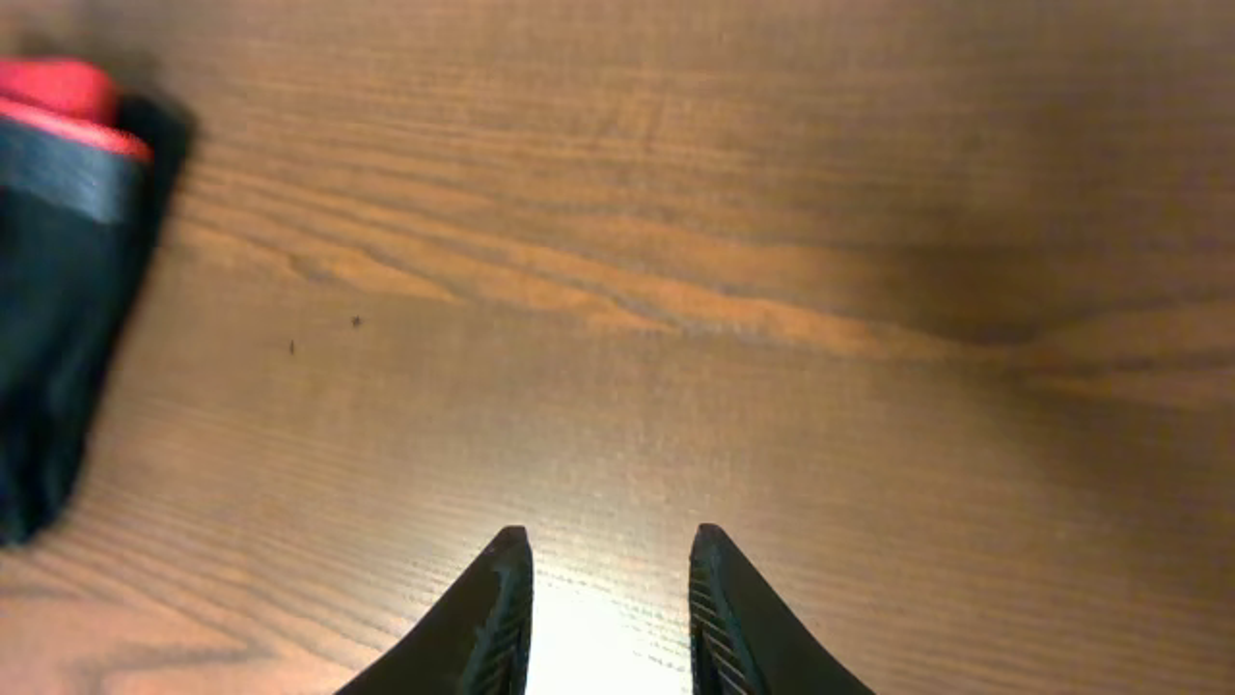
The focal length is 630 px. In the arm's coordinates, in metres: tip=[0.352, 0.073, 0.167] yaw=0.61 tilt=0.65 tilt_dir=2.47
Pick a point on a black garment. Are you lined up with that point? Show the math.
Black garment: at (83, 195)
Spot straight below the gripper: (701, 505)
Error right in the image ≈ -0.323 m
Error up in the image ≈ 0.155 m
Image right, in the arm's axes = (cos(yaw), sin(yaw)) = (cos(0.61), sin(0.61)) = (0.820, 0.573)
Image up, in the arm's axes = (-sin(yaw), cos(yaw)) = (-0.573, 0.820)
Move = error right × image right + error up × image up = -0.323 × (0.820, 0.573) + 0.155 × (-0.573, 0.820) = (-0.354, -0.058) m
Goal = tip + move = (0.352, 0.073) + (-0.354, -0.058) = (-0.002, 0.015) m
Length of the move = √((-0.354)² + (-0.058)²) = 0.359 m
Lined up (within 0.02 m)? 0.359 ≥ 0.02, so no
